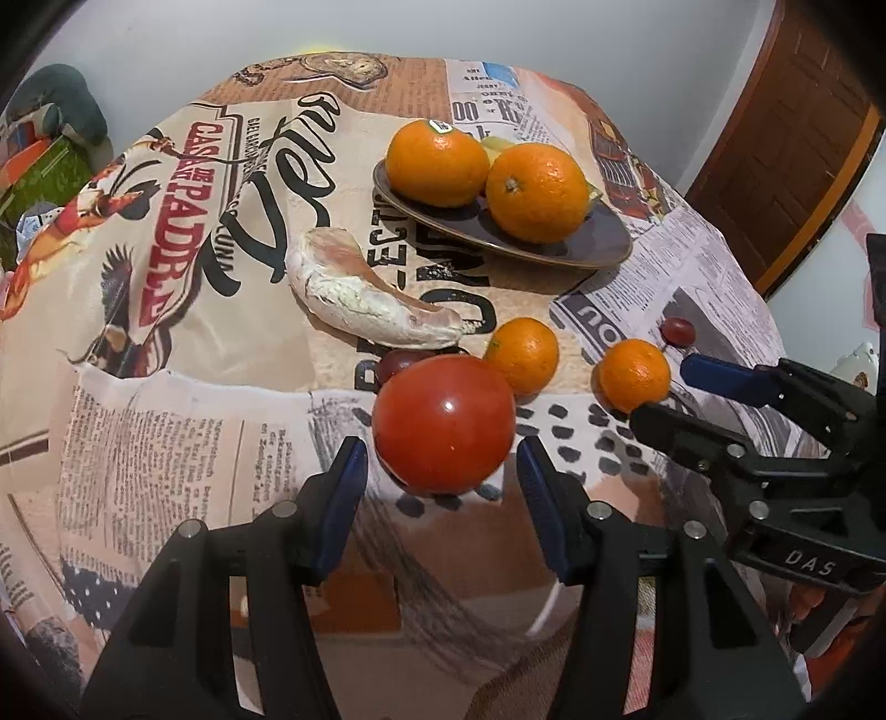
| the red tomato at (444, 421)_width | 1.8 in. |
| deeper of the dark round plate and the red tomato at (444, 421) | The dark round plate. |
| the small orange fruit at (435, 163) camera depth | 6.7 in. |
